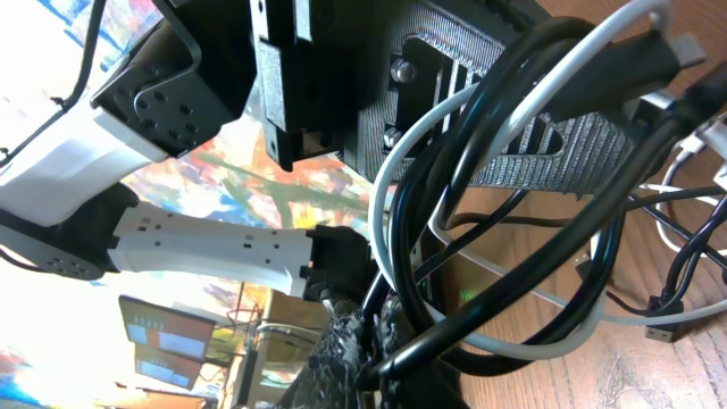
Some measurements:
<question>Estimate the distance that separates the surface at (337, 51) and the surface at (509, 91). Reply in plain English.</question>
<answer>approx 53 millimeters</answer>
<question>Given 800 millimeters, is the surface at (141, 177) nearer the camera than that? Return a boolean.</question>
<answer>False</answer>
<question>What's the depth of the surface at (509, 91) in this frame? Reply in plain English.</question>
<answer>Roughly 80 millimeters from the viewpoint.</answer>
<question>What's the distance to the surface at (236, 220) from the camera position? Reply in plain English.</question>
<answer>Maybe 1260 millimeters.</answer>
<question>Determine the distance from the surface at (710, 164) to the surface at (416, 67). Reply in plain English.</question>
<answer>I get 240 millimeters.</answer>
